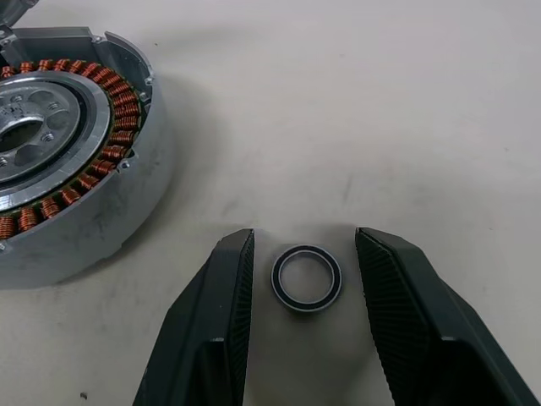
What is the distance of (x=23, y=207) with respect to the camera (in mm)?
92

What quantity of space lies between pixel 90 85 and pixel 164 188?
1.82 inches

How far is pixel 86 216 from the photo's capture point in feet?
0.28

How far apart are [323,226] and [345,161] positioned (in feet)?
0.10

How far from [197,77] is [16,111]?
0.07 metres

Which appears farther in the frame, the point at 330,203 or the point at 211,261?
the point at 330,203

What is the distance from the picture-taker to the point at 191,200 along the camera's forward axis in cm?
11.7

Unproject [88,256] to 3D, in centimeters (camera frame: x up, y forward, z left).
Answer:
(-1.6, 9.6, 5.2)

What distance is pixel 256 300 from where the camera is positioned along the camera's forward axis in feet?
0.32

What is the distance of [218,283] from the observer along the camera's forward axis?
68 mm

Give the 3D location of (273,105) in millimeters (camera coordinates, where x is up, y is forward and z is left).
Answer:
(41, 140, -3)

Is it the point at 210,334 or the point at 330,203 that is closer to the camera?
the point at 210,334

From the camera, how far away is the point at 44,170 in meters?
0.10

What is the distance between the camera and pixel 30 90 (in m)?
0.12

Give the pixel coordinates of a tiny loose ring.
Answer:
[306, 277]

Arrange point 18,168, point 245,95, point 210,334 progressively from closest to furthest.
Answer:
1. point 210,334
2. point 18,168
3. point 245,95

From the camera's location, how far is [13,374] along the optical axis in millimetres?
90
